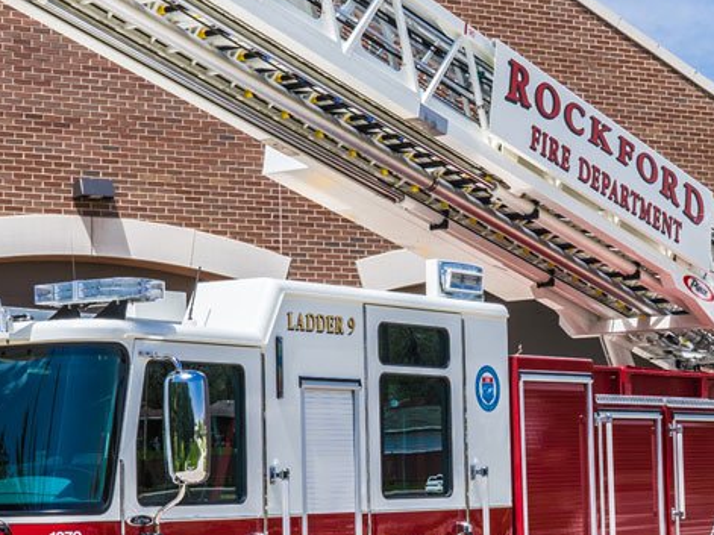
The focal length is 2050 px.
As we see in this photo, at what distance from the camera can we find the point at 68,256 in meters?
18.2

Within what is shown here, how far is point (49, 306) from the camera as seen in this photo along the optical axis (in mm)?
8795

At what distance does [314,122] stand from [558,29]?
9.76 meters

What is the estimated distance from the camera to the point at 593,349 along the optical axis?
68.7 ft

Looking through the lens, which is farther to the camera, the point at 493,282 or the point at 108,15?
the point at 493,282

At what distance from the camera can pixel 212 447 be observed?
871 centimetres

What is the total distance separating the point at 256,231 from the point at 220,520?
34.6 feet

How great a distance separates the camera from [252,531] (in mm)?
8855

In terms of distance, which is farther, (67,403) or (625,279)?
(625,279)

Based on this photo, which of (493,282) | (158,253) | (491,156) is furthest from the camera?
(158,253)

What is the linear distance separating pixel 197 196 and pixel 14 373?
10.5m

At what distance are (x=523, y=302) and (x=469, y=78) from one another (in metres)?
9.17

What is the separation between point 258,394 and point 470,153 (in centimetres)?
313

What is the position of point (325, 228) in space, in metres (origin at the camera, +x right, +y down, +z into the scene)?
(-0.30, -0.38, 19.53)

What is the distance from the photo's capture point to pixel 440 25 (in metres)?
11.6

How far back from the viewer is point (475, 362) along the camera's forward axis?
33.7 feet

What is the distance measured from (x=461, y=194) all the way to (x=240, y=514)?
3.82 meters

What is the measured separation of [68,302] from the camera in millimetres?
8578

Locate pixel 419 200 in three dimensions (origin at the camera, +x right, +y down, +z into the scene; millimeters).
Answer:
(372, -397, 12155)

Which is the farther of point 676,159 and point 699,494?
point 676,159

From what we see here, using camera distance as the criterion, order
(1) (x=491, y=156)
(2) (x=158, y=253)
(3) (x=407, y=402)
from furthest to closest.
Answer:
(2) (x=158, y=253), (1) (x=491, y=156), (3) (x=407, y=402)

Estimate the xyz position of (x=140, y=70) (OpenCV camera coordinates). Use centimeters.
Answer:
(-116, -106, 1106)

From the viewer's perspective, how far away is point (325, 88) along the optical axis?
11038 mm
